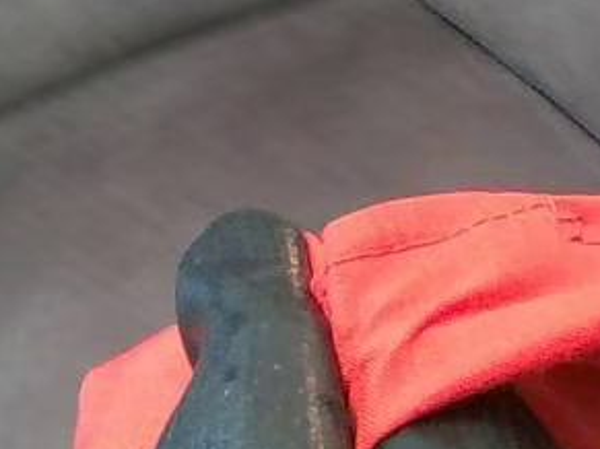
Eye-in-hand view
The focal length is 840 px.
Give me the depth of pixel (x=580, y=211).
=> 85 mm
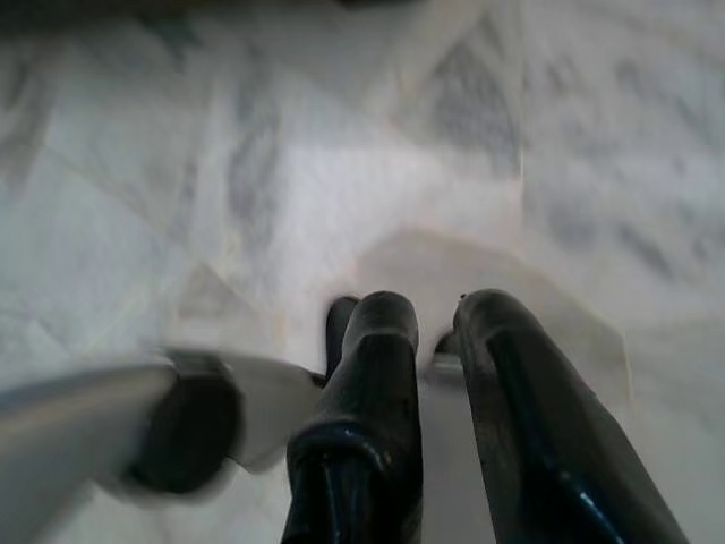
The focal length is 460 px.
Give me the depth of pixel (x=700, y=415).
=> 516 mm
